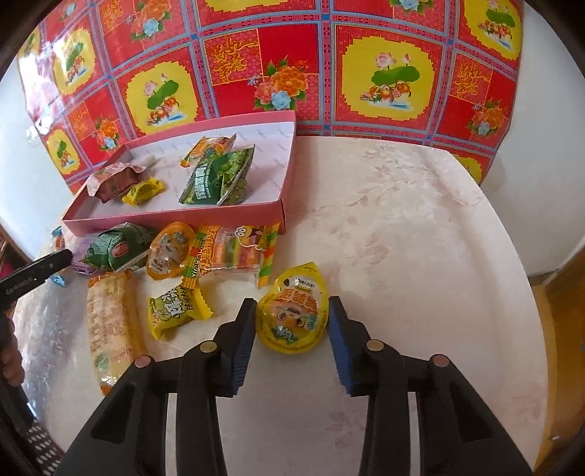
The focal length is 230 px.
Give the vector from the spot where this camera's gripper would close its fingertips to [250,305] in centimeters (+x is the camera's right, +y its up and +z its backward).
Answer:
(-2.2, 0.7, 2.1)

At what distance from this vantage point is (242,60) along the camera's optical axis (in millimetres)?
189

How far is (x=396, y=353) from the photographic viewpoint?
0.07 m

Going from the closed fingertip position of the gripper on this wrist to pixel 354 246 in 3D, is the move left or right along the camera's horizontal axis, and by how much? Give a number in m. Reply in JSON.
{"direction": "right", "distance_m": 0.042}

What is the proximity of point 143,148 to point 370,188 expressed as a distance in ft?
1.09

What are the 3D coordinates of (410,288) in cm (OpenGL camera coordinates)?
(7.5, -2.8, -12.8)

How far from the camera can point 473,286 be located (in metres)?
0.12

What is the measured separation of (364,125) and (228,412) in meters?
0.32

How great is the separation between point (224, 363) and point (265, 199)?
144 millimetres

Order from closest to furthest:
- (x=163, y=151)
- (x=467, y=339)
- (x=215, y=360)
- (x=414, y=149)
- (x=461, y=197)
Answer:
(x=215, y=360) < (x=467, y=339) < (x=461, y=197) < (x=414, y=149) < (x=163, y=151)

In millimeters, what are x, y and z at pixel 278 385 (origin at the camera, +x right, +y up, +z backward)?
(-8, -74, -103)

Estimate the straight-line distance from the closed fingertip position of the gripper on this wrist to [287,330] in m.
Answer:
0.02

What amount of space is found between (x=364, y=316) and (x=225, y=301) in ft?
0.28

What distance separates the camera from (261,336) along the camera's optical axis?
0.355 ft

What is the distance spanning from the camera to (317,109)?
24.0 cm

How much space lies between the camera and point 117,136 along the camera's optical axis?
250mm

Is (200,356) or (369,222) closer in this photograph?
(200,356)

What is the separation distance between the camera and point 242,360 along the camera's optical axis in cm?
8.0

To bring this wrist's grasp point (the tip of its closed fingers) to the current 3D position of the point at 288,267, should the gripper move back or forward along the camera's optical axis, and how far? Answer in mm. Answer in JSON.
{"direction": "forward", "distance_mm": 19}

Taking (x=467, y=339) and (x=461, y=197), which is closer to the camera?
(x=467, y=339)

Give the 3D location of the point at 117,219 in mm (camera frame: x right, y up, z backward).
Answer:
(-155, 23, -152)

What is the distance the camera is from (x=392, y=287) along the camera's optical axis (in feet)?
0.43

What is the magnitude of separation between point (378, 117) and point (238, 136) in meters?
0.18

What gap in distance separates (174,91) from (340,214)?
0.865 feet

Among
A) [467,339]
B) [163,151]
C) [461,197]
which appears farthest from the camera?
[163,151]

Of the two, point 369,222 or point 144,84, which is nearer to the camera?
point 369,222

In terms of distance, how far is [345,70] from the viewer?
0.19 metres
